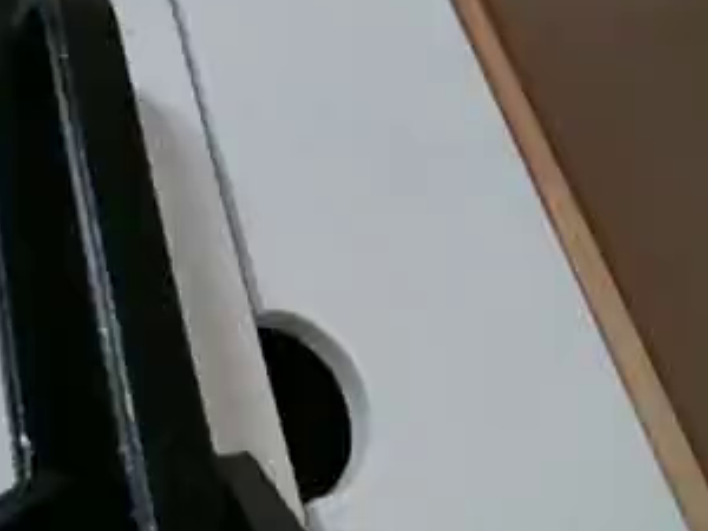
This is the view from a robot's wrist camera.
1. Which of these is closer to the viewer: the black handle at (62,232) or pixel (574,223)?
black handle at (62,232)
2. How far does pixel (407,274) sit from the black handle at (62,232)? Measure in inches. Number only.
3.6
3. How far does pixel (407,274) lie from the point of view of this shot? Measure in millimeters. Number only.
228
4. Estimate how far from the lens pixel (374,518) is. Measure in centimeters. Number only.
19.2
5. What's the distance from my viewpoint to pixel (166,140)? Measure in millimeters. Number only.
208
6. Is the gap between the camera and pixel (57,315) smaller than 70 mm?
no
